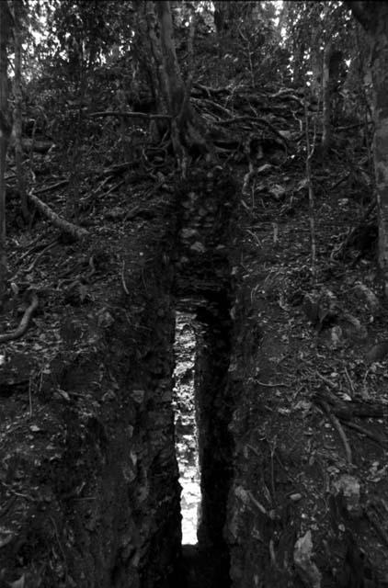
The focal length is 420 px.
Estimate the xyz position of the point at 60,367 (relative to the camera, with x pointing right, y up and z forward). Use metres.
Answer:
(-1.33, -0.73, 4.15)

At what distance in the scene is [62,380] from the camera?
4.12 m

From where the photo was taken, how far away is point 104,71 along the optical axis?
6863 mm

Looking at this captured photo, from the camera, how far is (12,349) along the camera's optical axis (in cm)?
430

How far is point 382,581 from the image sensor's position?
2.66 metres

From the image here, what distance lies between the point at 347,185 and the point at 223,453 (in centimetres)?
509

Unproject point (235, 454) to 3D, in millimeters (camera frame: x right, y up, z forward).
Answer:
(472, -1809, 4719)

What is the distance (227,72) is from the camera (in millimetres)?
11523

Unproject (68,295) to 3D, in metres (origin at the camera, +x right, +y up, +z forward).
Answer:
(-1.56, -0.02, 5.19)

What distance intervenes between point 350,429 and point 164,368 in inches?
134

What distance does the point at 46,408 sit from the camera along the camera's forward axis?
3779mm

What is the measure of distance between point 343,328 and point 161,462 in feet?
10.4

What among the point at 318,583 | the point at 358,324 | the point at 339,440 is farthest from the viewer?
the point at 358,324

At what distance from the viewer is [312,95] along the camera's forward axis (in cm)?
1111

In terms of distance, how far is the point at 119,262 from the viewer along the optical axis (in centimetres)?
600

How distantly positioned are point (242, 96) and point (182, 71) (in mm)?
1629

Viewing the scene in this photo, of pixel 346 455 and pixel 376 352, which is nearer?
pixel 346 455

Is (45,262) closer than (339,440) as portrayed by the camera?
No

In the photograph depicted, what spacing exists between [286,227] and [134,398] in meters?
3.43

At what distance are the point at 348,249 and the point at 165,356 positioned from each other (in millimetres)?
3089

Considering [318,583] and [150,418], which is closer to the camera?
[318,583]

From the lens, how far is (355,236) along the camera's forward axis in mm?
5184

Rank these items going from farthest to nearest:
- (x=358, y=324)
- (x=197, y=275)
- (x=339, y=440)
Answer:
(x=197, y=275)
(x=358, y=324)
(x=339, y=440)
